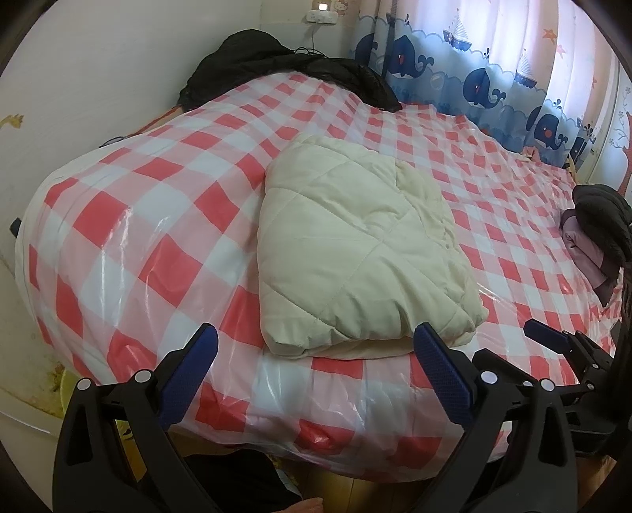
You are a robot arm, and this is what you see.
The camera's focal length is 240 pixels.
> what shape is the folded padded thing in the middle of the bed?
roughly square with rounded corners
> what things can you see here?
a bed with a plastic cover, folded cream padded item, dark clothes, curtains, gripper jaws
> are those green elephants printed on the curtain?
no, they're blue whales
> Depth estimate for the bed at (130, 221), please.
0.199 m.
